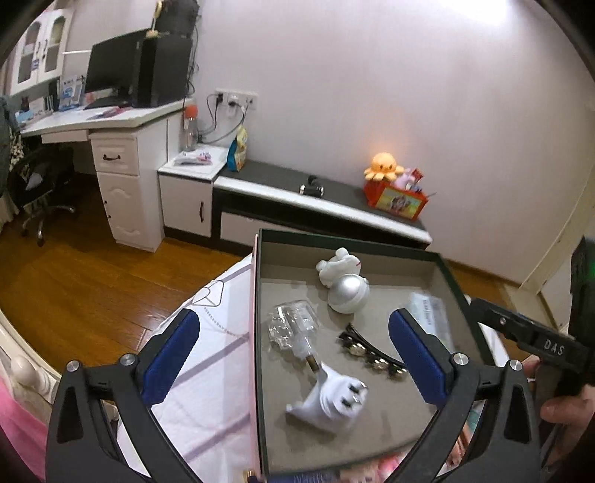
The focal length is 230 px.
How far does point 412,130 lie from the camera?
106.9 centimetres

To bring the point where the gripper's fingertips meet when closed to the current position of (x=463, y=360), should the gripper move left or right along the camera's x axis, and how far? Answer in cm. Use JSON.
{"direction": "right", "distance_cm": 6.3}

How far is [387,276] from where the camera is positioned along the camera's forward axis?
310 mm

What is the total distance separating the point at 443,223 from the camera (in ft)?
4.755

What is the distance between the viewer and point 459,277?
162.9 cm

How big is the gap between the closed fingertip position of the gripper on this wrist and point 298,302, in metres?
0.116

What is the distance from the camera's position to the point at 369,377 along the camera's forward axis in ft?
0.652

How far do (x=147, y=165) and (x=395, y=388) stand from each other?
1.108 metres

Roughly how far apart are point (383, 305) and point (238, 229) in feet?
3.179

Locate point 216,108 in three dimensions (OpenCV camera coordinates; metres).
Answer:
(-0.421, -0.755, 1.059)

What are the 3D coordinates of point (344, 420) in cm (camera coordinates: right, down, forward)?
(3.8, 12.8, 12.9)

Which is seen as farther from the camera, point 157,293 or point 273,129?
point 273,129

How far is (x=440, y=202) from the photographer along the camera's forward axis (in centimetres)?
134.4

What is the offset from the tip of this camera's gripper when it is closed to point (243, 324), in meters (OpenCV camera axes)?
(-0.049, 0.046, 0.089)

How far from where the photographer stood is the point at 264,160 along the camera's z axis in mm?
1275

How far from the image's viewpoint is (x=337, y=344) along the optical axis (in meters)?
0.223

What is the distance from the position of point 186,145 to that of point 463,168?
172.2 centimetres

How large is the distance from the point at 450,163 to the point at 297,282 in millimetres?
1455

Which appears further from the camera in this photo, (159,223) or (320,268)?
(159,223)

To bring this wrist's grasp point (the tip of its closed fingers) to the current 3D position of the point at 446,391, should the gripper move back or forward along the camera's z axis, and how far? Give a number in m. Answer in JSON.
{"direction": "back", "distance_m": 0.078}

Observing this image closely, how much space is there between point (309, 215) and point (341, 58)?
855 mm

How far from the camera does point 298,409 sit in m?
0.145

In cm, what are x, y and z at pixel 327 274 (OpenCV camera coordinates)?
(3.9, 3.4, 25.8)

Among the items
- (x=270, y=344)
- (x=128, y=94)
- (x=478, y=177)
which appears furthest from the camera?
(x=478, y=177)

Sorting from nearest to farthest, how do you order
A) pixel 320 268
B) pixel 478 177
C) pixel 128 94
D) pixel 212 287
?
pixel 212 287 < pixel 320 268 < pixel 128 94 < pixel 478 177

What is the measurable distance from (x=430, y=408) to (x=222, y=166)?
116.3 cm

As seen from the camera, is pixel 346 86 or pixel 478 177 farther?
pixel 478 177
